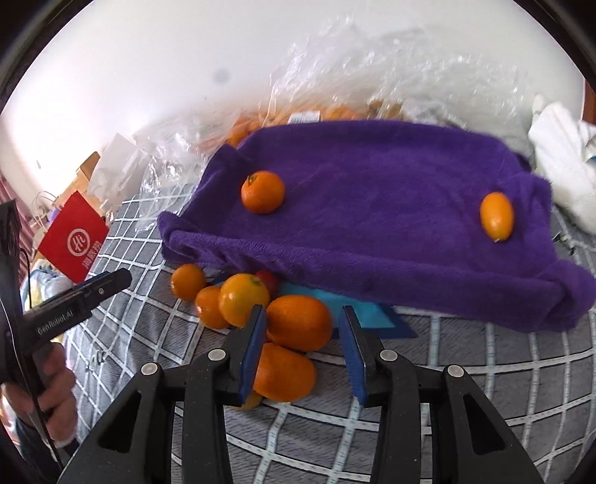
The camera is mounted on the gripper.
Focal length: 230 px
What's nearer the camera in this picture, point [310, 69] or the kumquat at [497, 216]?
the kumquat at [497, 216]
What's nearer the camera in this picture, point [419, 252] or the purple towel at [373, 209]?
point [419, 252]
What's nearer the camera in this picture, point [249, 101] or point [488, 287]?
point [488, 287]
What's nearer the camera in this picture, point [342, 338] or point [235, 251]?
point [342, 338]
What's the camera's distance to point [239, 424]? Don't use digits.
eleven centimetres
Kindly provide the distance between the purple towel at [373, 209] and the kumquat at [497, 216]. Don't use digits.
eleven centimetres
